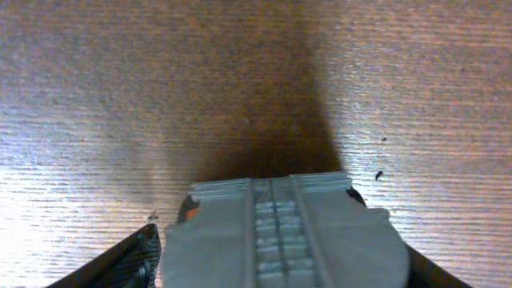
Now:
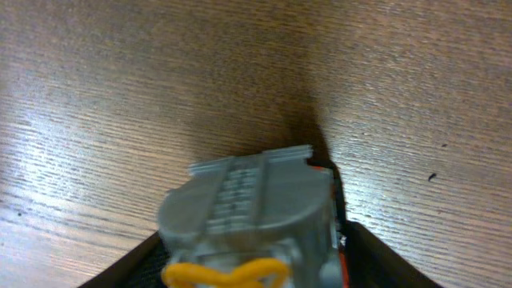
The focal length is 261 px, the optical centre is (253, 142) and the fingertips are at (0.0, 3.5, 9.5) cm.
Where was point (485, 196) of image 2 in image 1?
[436, 186]
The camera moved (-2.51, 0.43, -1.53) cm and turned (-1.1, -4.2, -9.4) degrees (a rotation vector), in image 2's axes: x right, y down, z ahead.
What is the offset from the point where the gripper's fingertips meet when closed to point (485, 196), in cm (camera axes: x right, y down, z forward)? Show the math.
Match in image 1: (436, 186)
Lens distortion: small
Without the rotation = (436, 186) rotated by (1.1, 4.2, 9.4) degrees = (455, 216)
Parallax in x = 455 - 485 = -30 px
Pixels from centre = 455 - 253 = 202 px
Depth = (focal length * move right - pixels from centre * move ahead) / parallax = (261 * (-2.51) - 202 * (-1.53)) / (-30) = (-655.11 - (-309.06)) / (-30) = -346.05 / (-30) = 11.5 cm
Right of the camera ≈ 10.4 cm
Down from the camera ≈ 2.4 cm
Offset = (right, down, depth) - fingertips = (10.4, 2.4, 11.5) - (0.0, 3.5, 9.5) = (10.4, -1.1, 2.0) cm
Would closing now pinch that exact spot? no
